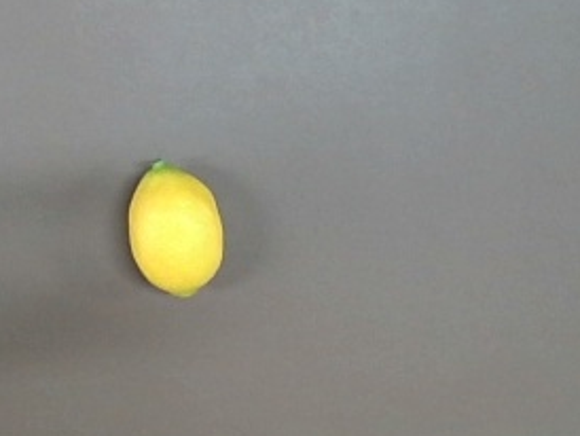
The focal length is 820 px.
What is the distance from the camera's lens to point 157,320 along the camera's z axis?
57.9 centimetres

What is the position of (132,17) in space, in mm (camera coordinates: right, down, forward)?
(-107, -135, 541)

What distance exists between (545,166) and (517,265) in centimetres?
7.3

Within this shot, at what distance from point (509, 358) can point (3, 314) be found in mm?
365

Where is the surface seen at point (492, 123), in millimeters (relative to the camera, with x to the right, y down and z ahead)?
(138, -66, 588)

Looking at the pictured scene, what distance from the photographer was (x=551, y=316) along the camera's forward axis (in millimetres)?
618

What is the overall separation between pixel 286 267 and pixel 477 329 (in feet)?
0.48

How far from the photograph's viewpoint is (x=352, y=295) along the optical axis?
595mm

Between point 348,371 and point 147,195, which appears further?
point 348,371

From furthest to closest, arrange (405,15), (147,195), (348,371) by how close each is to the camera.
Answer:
1. (348,371)
2. (405,15)
3. (147,195)

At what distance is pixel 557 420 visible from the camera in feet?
2.08

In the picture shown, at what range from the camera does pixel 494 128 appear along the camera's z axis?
589mm

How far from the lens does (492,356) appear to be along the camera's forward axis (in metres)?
0.62

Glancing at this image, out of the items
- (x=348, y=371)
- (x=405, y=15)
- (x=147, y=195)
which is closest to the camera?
(x=147, y=195)

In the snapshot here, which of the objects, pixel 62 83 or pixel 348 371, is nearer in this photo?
pixel 62 83

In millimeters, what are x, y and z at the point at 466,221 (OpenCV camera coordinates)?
(122, 2, 597)

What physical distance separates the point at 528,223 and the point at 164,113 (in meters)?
0.27

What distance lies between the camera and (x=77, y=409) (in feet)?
1.91

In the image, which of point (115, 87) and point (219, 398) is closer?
point (115, 87)

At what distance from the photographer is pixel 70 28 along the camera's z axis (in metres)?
0.54

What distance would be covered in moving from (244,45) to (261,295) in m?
0.17

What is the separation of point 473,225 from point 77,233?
0.28 m

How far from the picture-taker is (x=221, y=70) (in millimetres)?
556
